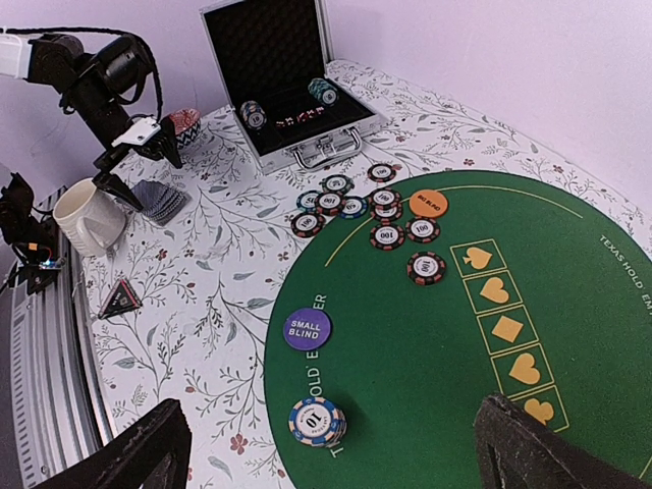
Depth reading at the black triangular marker at (122, 299)?
about 39.0 centimetres
If I'm looking through this camera, how far away is the orange button at (429, 203)?
about 41.9 centimetres
Is point (504, 158) further back in the scene than point (107, 51)?
yes
